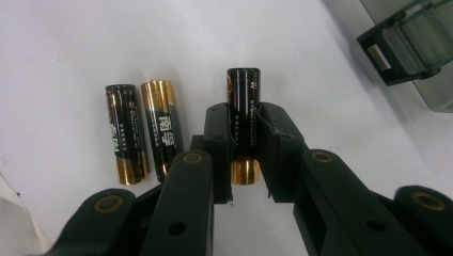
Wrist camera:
1. What is the real-world size of the black-and-gold AA battery at (x=126, y=129) at its longest? Round it.
5 cm
2. Please tell me the depth of the black-and-gold cylindrical battery at (x=163, y=129) as seen from the camera. Round it.
11 cm
3. Depth reading at the black-and-gold AA battery at (x=126, y=129)? Round it.
11 cm
4. Between the black-and-gold cylindrical battery at (x=163, y=129) and the black-and-gold AA battery at (x=126, y=129), how far is it? Round it.
2 cm
